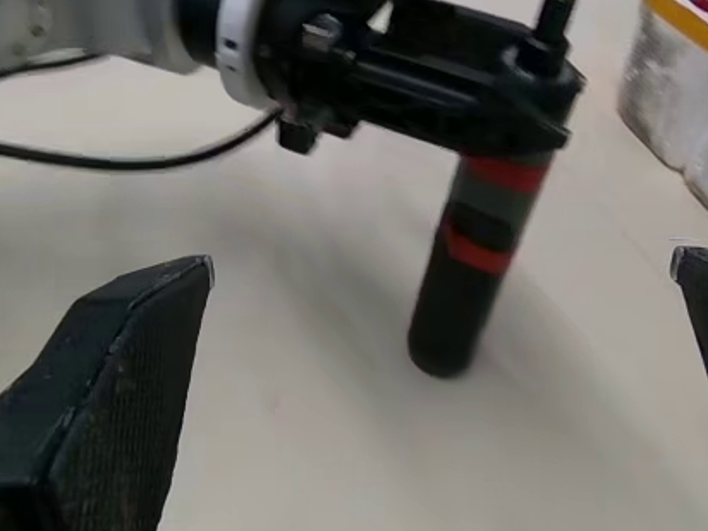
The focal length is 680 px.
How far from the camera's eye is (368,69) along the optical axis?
206mm

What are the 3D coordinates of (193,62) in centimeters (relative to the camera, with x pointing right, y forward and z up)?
(-5.9, 24.7, 7.5)

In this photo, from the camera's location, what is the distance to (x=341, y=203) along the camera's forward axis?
1.239 ft

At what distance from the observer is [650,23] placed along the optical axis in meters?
0.41

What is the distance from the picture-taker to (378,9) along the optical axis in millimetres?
212

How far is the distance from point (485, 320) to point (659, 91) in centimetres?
23.9

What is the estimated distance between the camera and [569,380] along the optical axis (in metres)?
0.32

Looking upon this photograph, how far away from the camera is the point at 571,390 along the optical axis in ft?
1.04

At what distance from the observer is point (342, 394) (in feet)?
0.99

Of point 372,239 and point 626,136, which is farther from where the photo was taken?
point 626,136

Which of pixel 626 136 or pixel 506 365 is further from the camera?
pixel 626 136

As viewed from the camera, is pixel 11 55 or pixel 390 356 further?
pixel 390 356

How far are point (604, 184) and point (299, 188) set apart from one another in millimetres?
194

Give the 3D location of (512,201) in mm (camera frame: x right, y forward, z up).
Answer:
(57, 237, 23)

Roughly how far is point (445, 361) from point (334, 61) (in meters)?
0.15

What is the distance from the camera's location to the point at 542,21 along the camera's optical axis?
0.21 meters

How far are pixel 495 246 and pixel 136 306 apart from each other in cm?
19.4

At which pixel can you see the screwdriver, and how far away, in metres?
[480, 244], 0.254 metres
